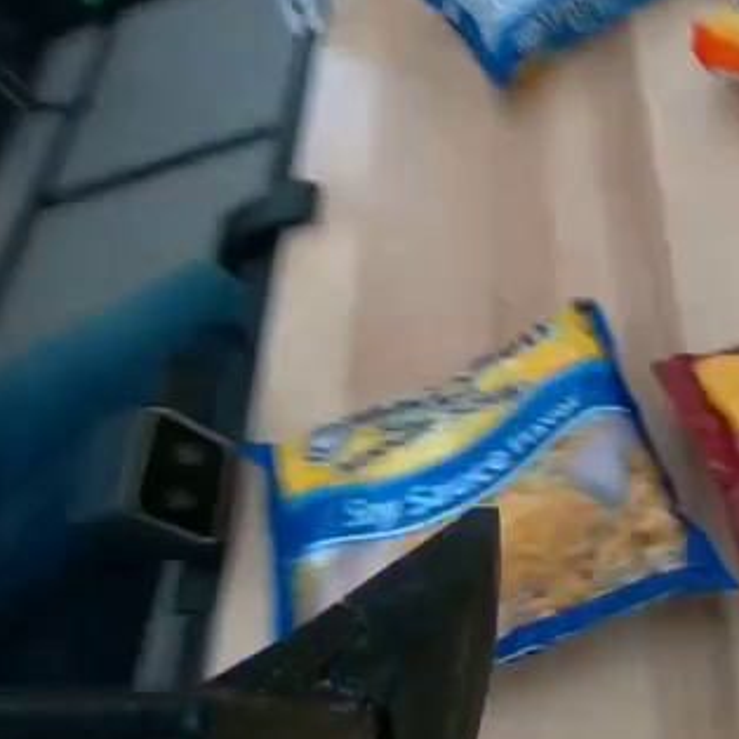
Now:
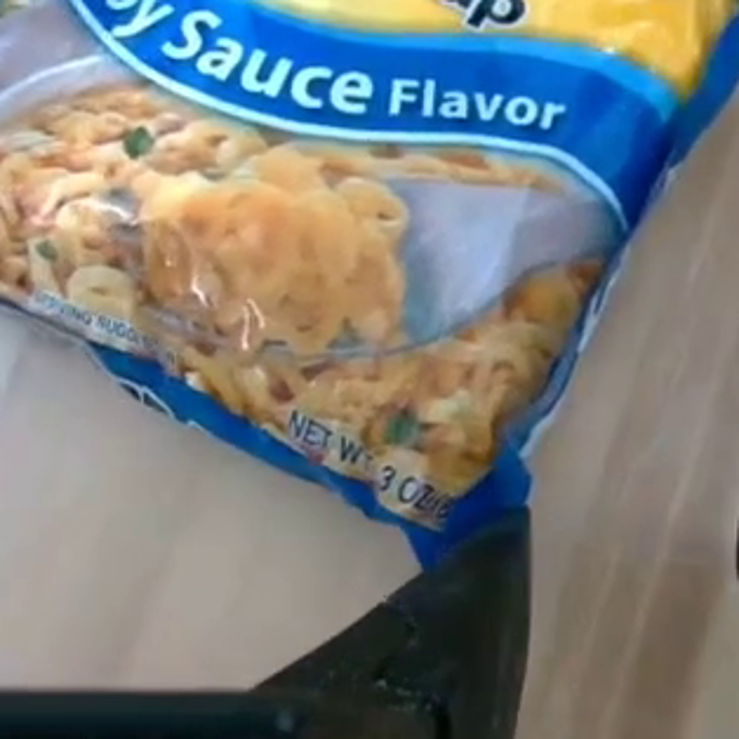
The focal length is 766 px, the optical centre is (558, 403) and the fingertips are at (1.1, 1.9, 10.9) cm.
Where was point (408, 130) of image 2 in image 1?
[534, 451]
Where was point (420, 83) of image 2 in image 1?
[518, 434]
